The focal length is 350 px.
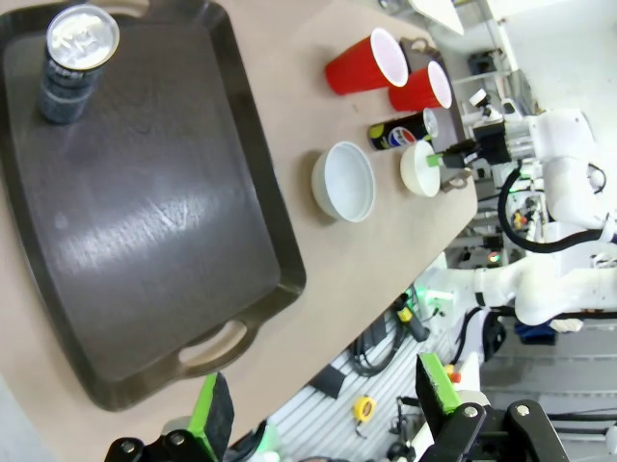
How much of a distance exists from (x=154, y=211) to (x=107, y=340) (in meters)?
0.136

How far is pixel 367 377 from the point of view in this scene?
79.7 cm

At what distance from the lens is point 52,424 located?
23.0 centimetres

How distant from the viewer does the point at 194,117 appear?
0.366 meters

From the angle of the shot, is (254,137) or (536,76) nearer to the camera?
(254,137)

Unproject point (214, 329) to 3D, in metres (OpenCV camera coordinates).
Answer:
(-0.097, 0.102, 0.373)

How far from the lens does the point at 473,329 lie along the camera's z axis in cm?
202.1

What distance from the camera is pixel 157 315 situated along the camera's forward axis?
0.327 m

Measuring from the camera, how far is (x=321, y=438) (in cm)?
67.9

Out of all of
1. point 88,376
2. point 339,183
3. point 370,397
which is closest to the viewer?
point 88,376

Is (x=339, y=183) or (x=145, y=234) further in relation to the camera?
(x=339, y=183)

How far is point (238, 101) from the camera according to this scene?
0.394 m

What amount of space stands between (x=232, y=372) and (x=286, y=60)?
1.439ft

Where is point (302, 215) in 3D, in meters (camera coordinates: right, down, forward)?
(0.001, -0.032, 0.480)

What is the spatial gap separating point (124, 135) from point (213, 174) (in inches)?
4.39

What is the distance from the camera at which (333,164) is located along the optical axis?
51.2cm

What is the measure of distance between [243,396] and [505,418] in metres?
0.370

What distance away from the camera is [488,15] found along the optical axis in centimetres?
247.6

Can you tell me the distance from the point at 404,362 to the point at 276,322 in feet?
2.047

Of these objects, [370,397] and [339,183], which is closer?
[339,183]

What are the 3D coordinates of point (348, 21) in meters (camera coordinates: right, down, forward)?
(0.091, -0.418, 0.580)

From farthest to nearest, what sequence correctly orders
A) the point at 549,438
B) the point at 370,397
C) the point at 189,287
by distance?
the point at 370,397
the point at 189,287
the point at 549,438

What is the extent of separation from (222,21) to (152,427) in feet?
1.555
